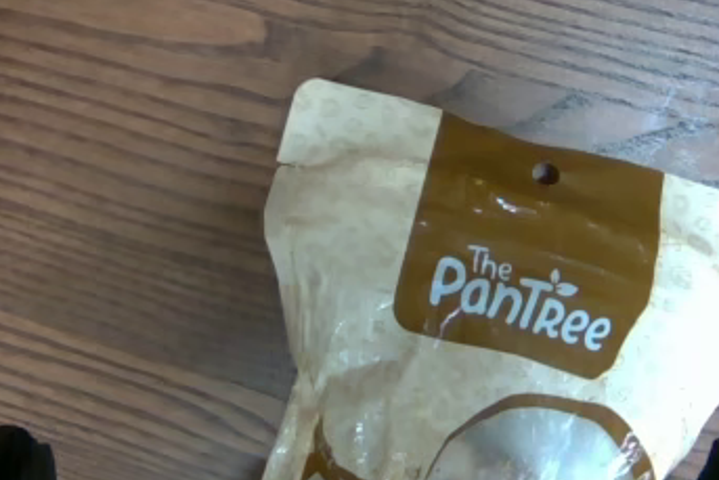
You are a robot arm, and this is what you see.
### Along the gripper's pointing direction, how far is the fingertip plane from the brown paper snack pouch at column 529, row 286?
0.088 metres.

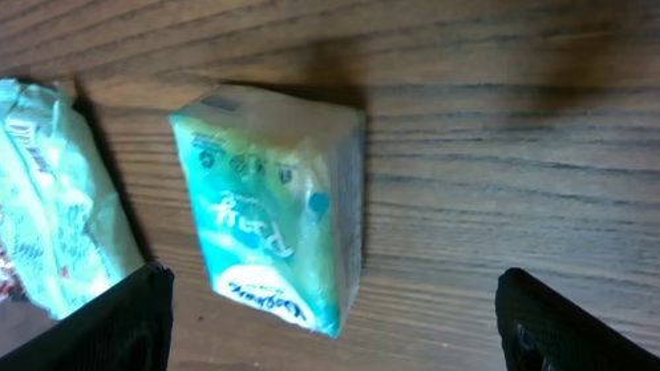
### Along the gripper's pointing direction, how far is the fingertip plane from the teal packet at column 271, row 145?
0.026 metres.

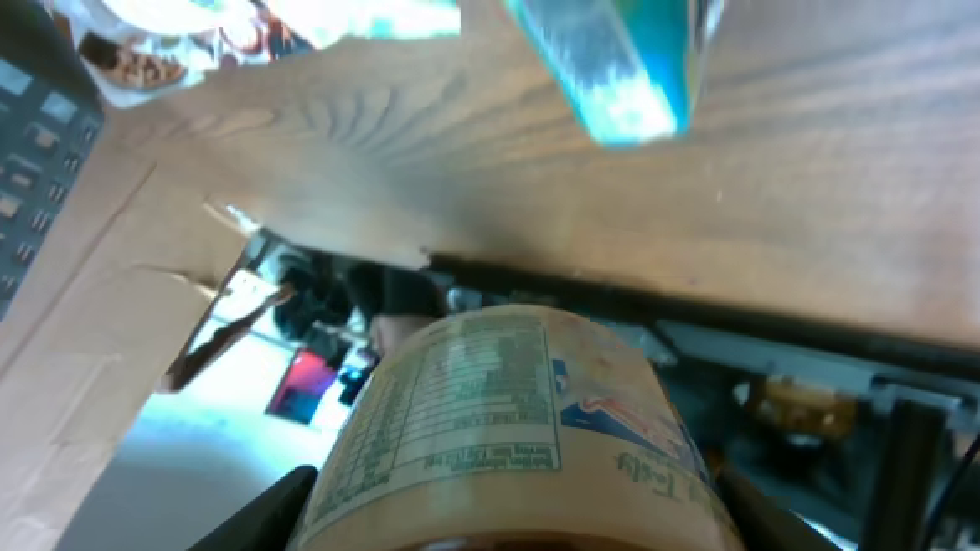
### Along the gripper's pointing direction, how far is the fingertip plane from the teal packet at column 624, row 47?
0.038 metres.

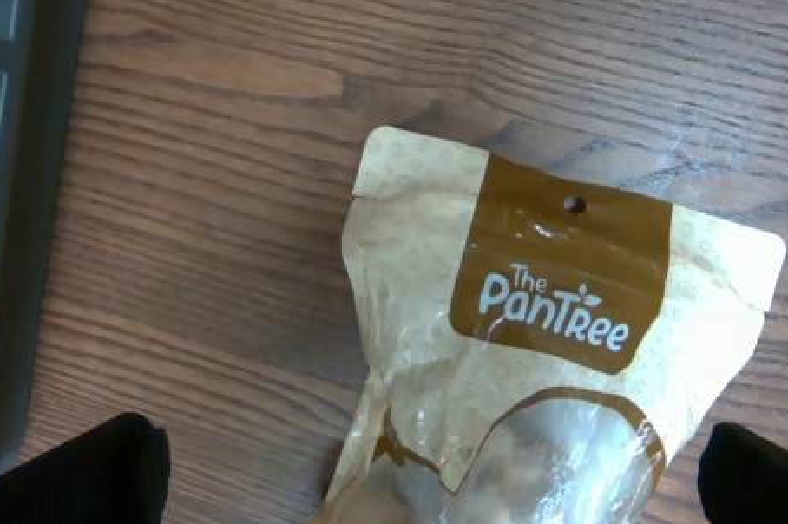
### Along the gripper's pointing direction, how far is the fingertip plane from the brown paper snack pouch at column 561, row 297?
0.088 metres.

